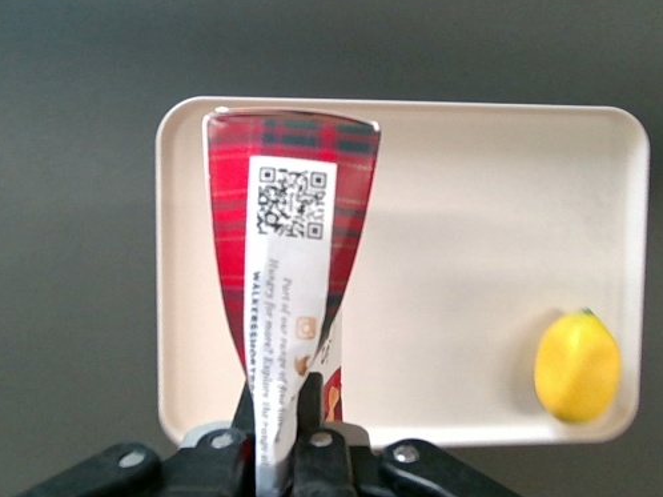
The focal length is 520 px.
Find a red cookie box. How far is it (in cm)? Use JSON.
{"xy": [288, 261], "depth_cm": 11.5}
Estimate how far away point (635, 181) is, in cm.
40.9
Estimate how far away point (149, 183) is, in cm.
38.7
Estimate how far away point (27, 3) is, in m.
0.375
